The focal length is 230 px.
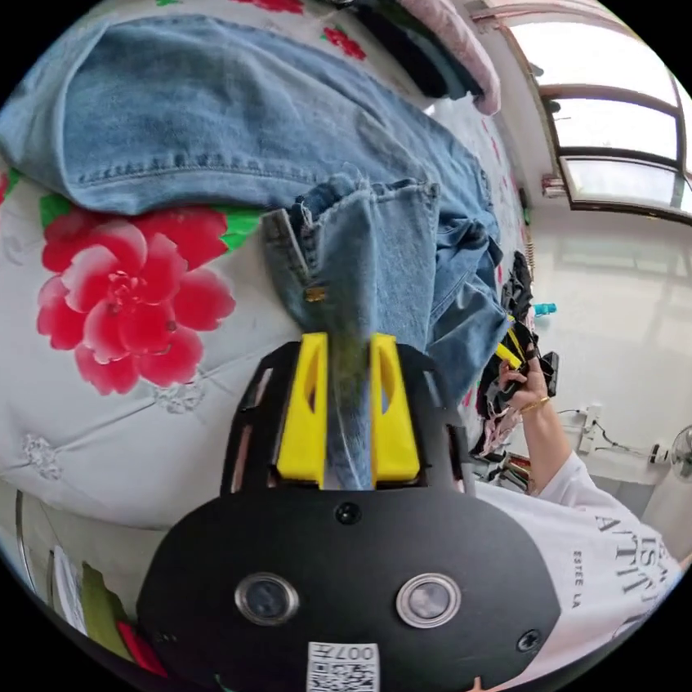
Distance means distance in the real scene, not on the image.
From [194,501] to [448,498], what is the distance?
0.542 ft

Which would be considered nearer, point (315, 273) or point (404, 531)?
point (404, 531)

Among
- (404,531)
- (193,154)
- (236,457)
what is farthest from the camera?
(193,154)

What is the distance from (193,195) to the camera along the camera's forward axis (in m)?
0.098

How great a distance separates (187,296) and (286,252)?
0.070m

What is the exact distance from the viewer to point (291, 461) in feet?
0.215

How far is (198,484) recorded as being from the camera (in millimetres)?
122

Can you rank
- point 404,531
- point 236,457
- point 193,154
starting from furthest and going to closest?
point 193,154 → point 236,457 → point 404,531

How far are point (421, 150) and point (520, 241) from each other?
1368mm

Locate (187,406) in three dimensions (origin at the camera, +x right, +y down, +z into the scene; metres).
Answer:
(-0.095, 0.037, 0.117)

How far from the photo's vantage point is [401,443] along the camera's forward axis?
7.0cm

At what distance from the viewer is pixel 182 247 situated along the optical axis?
10.6 centimetres

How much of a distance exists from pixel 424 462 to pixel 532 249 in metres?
2.149

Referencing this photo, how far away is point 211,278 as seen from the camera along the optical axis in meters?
0.121

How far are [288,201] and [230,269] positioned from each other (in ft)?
0.208

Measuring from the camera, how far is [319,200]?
0.152m

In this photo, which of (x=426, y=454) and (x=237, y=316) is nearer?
(x=426, y=454)

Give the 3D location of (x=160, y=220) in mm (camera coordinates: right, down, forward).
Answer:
(-106, -69, 93)

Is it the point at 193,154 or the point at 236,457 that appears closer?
the point at 236,457

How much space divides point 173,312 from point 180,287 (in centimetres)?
1.5

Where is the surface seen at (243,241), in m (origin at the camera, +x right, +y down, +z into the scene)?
(-0.066, -0.066, 0.130)

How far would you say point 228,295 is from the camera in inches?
5.10

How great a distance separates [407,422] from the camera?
3.01 inches
